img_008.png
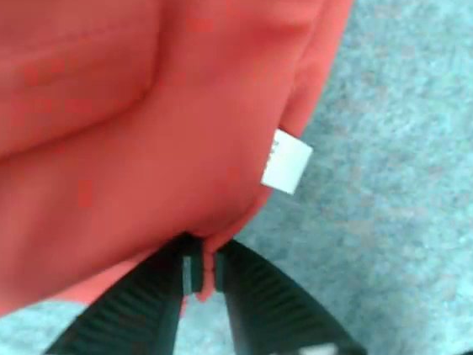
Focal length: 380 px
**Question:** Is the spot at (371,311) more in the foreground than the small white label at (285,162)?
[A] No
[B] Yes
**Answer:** A

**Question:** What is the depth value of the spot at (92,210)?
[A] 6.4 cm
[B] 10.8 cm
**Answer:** B

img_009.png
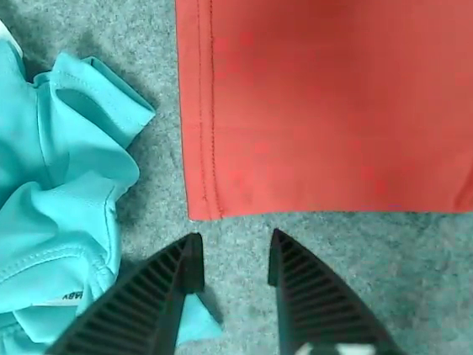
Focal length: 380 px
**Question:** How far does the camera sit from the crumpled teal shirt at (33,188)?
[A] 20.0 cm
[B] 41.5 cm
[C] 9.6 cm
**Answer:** A

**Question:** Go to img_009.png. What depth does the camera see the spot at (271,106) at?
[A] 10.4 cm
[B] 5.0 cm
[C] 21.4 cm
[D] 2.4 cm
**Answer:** C

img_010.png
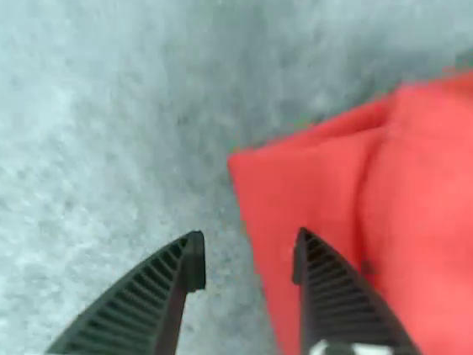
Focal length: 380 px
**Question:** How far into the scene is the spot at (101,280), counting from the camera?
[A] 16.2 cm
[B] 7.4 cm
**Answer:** A

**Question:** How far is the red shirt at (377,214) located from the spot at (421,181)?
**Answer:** 1.5 cm

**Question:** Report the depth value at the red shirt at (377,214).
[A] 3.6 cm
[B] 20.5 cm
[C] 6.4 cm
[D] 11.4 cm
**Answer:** D

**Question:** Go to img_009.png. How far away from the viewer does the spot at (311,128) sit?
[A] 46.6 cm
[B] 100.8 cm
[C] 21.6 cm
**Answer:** C

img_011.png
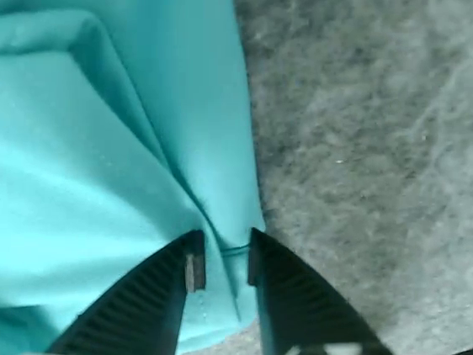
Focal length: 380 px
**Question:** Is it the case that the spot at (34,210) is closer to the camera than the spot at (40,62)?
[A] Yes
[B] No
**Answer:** B

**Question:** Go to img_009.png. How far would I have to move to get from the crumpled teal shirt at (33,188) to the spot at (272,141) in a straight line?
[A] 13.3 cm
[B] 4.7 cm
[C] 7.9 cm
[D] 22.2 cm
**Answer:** A

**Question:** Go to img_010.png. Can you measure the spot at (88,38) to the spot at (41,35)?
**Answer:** 2.1 cm

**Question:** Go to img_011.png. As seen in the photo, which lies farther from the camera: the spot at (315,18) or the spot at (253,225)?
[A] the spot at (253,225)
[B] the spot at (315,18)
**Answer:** A

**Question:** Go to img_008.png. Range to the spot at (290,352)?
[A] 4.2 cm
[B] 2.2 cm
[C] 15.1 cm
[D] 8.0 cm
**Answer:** D

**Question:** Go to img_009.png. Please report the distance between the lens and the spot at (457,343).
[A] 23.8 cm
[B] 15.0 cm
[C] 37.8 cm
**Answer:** A

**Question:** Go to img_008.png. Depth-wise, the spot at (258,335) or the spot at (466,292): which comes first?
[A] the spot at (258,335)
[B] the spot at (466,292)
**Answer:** A

